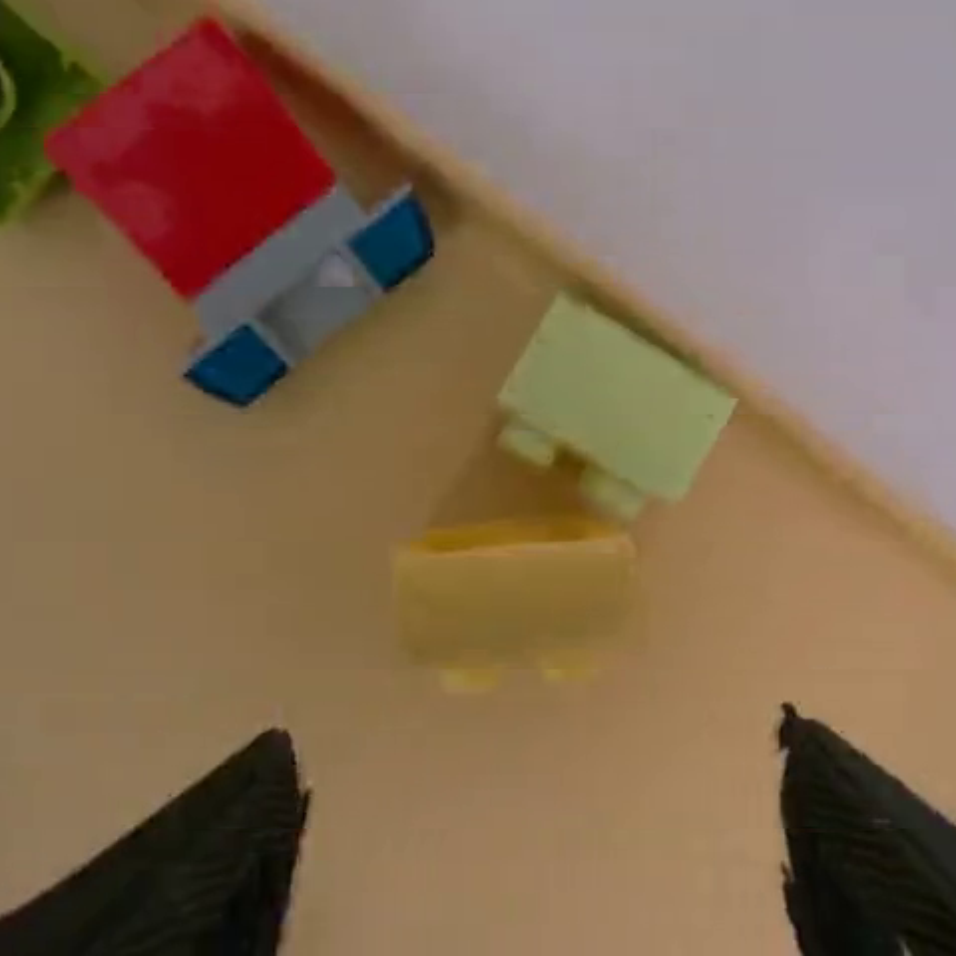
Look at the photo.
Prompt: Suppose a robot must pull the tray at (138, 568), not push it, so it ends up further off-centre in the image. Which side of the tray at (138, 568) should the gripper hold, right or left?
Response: left

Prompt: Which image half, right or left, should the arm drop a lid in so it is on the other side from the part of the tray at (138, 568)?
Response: right

